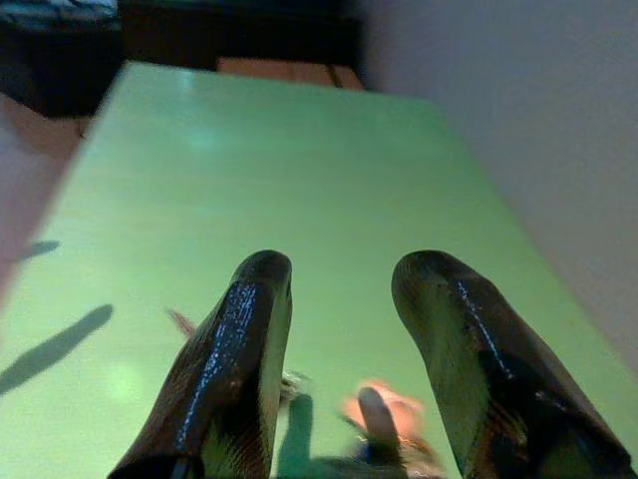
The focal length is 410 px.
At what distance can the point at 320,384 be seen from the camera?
0.857 ft

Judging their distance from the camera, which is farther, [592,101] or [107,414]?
[592,101]

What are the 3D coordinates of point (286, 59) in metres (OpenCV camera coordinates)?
(-0.074, -0.411, 0.929)

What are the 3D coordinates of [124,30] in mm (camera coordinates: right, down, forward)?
(-407, -434, 841)

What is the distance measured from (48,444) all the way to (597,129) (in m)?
0.453

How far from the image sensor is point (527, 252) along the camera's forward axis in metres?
0.405

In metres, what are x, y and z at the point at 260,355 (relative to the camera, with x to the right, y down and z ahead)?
(-0.009, 0.019, 0.064)

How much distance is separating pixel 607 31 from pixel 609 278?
20.6cm

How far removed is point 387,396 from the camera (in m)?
0.249

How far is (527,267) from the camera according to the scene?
38.9 cm

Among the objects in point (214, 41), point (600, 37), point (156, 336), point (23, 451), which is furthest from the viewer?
point (214, 41)

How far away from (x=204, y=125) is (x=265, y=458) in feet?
1.485

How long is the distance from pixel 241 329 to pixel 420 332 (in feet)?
0.148

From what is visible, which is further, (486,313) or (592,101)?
(592,101)

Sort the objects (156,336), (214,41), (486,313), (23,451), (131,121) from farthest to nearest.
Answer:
(214,41) → (131,121) → (156,336) → (23,451) → (486,313)

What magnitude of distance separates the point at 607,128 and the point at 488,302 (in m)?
0.356

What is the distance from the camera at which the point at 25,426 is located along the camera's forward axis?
219 millimetres

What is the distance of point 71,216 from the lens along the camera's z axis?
33.4 cm

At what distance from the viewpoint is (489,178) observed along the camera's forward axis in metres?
0.492

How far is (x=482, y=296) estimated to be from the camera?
72mm

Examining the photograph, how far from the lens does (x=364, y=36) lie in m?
0.908

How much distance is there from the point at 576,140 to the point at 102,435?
43.1 centimetres

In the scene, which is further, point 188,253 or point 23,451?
point 188,253
